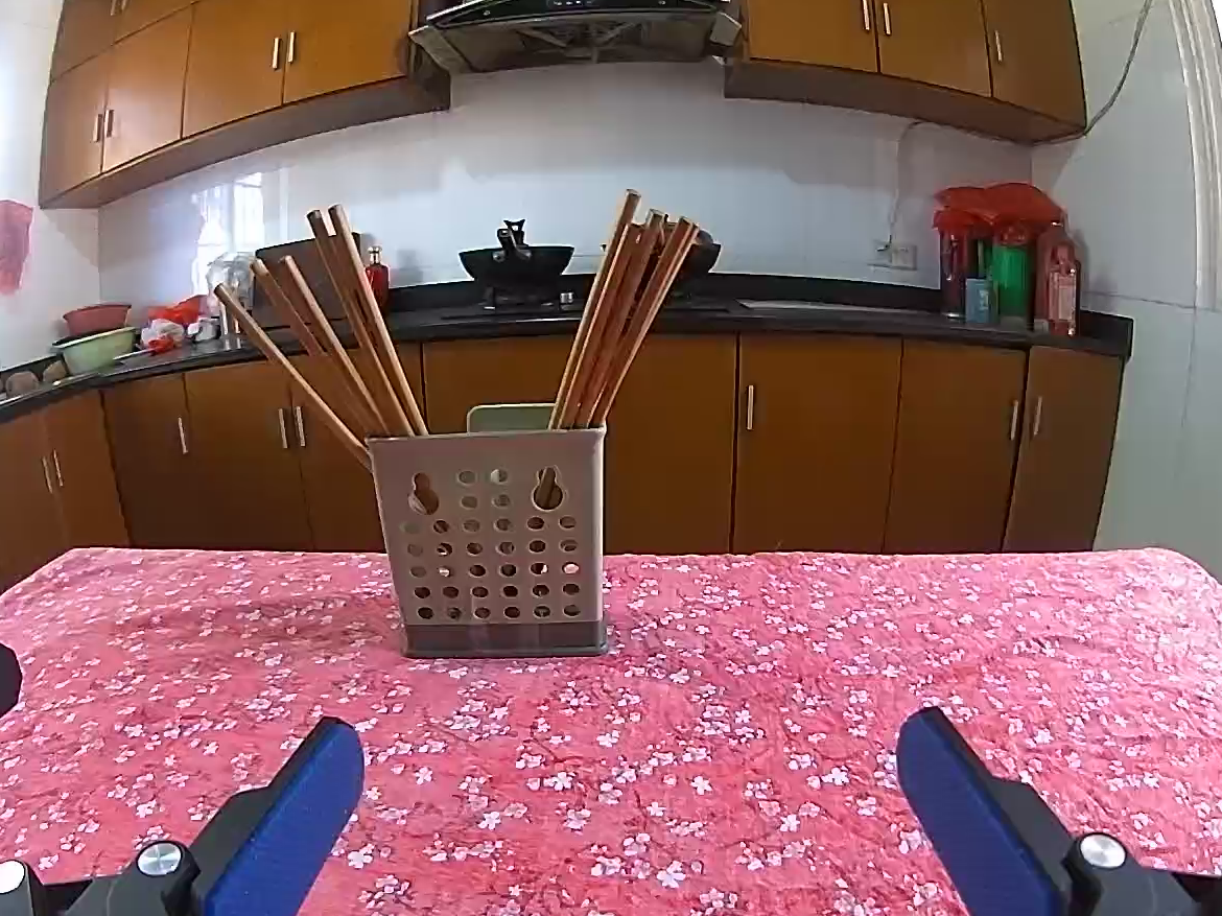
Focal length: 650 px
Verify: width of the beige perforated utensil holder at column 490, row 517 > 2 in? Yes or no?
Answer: Yes.
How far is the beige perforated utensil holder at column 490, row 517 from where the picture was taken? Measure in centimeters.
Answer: It's about 35.8 cm away.
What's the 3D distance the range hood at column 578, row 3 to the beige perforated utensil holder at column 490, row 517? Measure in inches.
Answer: That's roughly 63.6 in.
